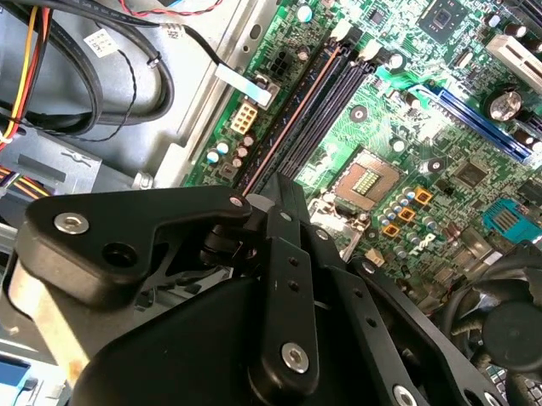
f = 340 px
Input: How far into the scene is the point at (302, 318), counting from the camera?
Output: 2.8 in
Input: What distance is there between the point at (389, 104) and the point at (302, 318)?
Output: 7.7 in
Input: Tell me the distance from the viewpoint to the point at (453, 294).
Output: 10.3 in
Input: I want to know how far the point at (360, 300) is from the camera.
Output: 3.5 in
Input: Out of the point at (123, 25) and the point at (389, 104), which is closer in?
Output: the point at (123, 25)
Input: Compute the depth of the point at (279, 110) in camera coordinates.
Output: 8.8 in
